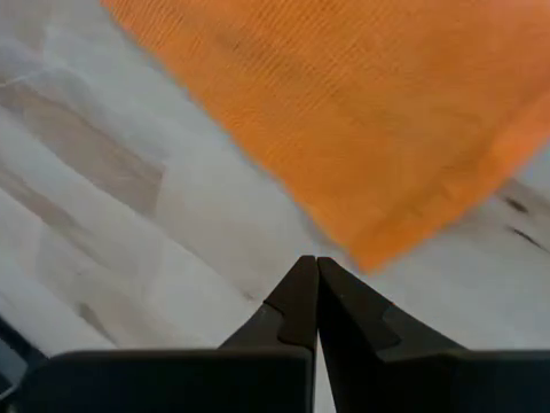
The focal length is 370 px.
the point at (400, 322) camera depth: 0.067 metres
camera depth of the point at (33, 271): 0.235 metres
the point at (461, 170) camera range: 0.122 metres
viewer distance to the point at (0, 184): 0.228 metres
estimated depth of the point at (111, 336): 0.218 metres
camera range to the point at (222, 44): 0.147 metres
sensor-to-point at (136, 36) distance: 0.163 metres
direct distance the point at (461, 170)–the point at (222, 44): 0.101 metres
